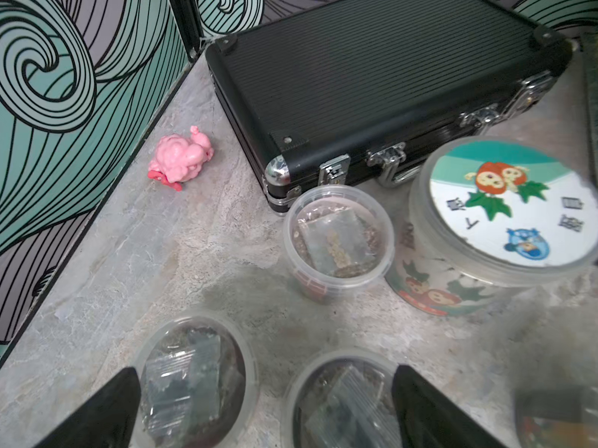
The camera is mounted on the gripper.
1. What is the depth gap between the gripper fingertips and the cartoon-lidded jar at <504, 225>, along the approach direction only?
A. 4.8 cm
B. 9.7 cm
A
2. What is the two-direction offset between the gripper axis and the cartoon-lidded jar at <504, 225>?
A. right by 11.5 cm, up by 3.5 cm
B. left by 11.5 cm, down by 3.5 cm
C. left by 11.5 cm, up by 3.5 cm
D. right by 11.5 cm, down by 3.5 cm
A
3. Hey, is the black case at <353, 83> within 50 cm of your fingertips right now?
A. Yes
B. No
A
